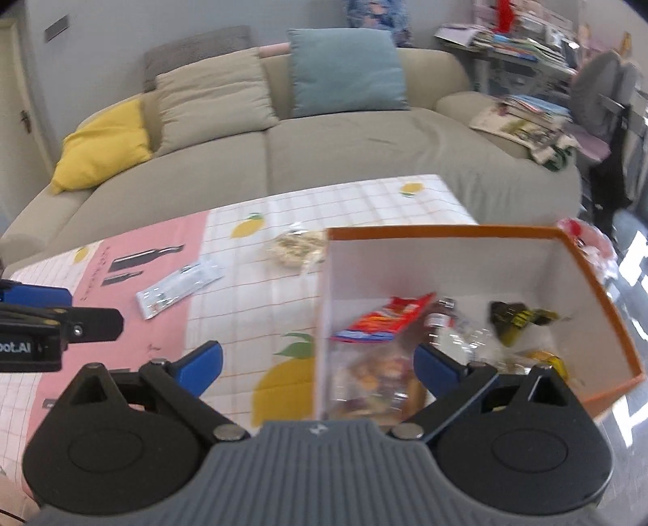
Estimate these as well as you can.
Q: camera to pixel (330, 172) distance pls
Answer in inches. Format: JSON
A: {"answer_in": 26.9}
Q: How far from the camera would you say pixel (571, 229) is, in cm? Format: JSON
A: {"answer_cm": 74.7}
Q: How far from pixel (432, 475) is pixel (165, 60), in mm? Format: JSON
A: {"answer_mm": 1525}
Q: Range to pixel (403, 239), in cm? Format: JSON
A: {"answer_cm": 31.6}
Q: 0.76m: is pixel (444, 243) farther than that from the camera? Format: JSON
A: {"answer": false}
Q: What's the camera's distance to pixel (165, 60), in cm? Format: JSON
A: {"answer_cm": 97.2}
